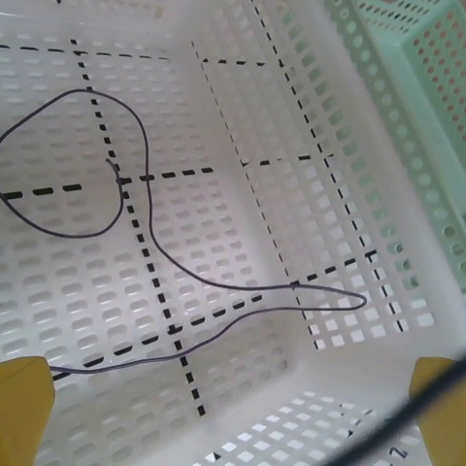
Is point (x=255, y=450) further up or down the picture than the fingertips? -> down
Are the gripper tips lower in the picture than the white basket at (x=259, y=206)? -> yes
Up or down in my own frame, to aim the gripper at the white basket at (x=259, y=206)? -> down
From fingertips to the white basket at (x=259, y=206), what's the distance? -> around 20.1 cm
